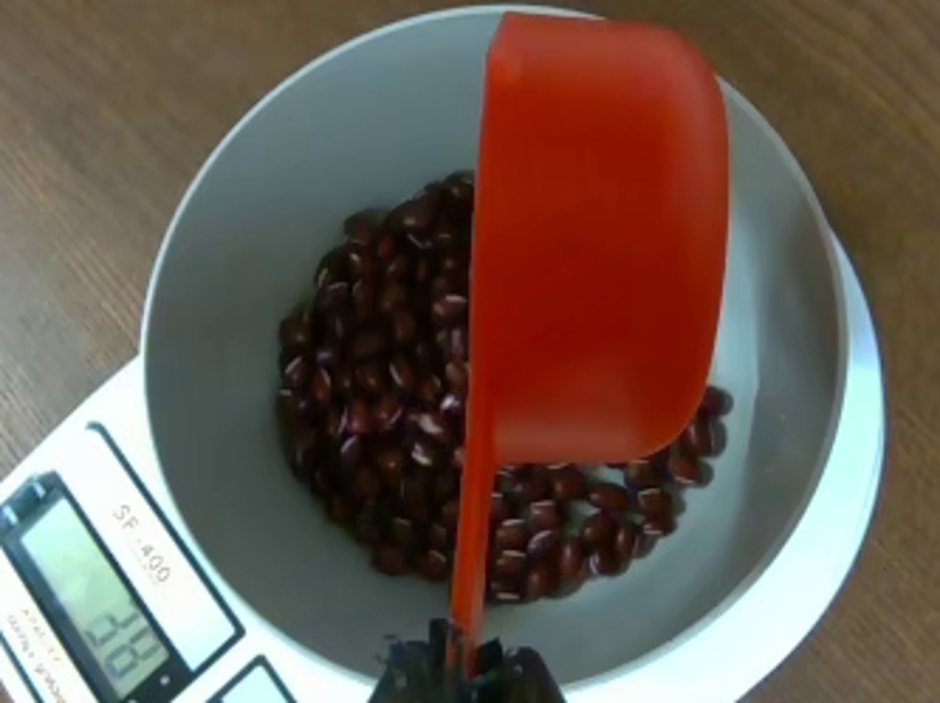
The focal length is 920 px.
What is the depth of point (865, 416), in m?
0.188
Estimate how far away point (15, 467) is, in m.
0.257
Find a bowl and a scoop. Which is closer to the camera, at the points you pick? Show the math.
Bowl: at (362, 128), depth ≈ 18.5 cm
Scoop: at (599, 201), depth ≈ 10.3 cm
Comparison: 10.3 < 18.5
Closer to the camera: scoop
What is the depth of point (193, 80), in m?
0.276
